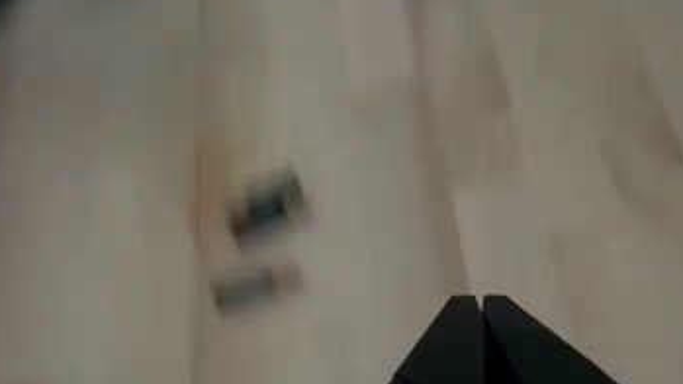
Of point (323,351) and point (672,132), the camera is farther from point (672,132).
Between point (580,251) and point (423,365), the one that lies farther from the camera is point (580,251).
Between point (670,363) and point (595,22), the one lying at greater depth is point (595,22).
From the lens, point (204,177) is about three hundred sixty-four millimetres away.
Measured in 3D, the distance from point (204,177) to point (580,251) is two hundred eight millimetres.
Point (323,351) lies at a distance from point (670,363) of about one hundred sixty-eight millimetres.
